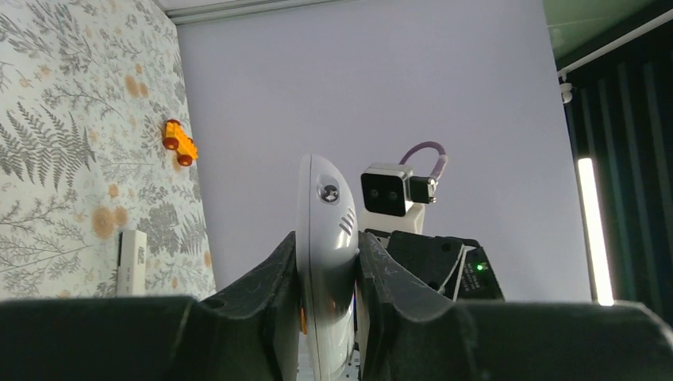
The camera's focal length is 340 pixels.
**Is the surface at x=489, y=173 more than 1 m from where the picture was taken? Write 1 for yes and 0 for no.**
0

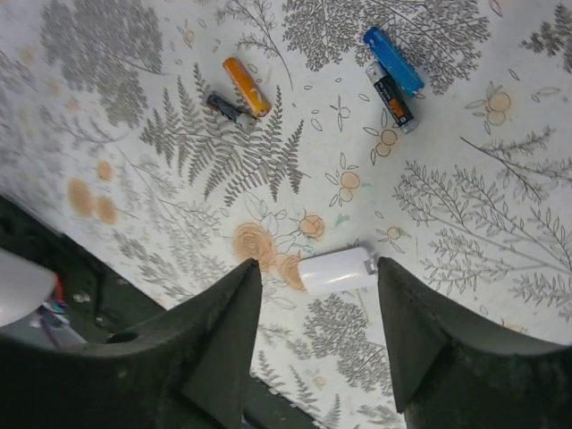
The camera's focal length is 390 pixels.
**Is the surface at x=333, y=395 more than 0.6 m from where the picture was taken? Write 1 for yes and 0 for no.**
0

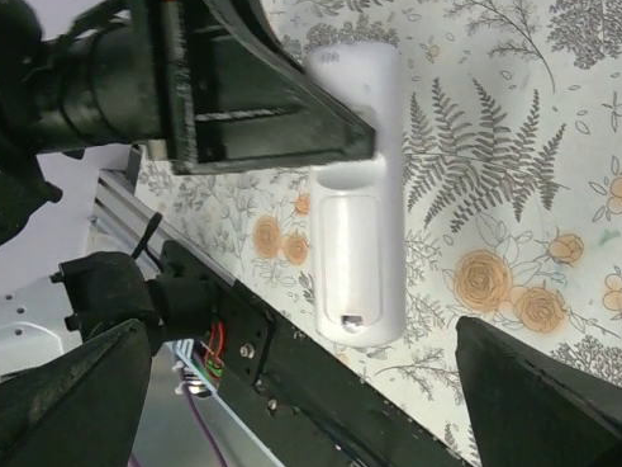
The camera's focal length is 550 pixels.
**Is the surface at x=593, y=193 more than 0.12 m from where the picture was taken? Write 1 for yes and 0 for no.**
1

